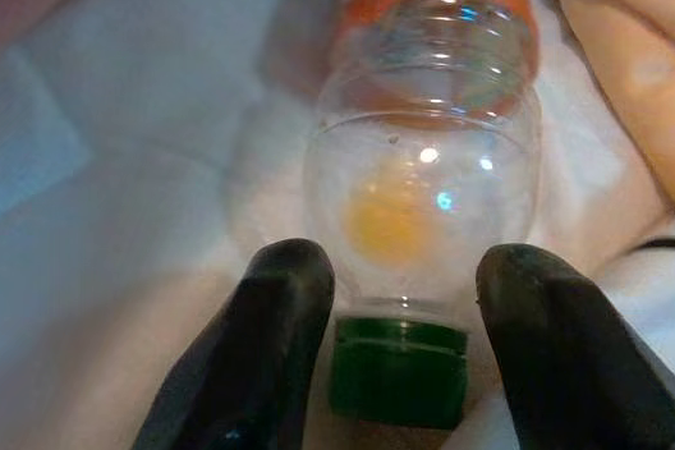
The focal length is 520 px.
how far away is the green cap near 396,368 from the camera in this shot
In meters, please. 0.106 m.
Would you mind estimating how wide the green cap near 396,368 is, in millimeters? 29 mm.
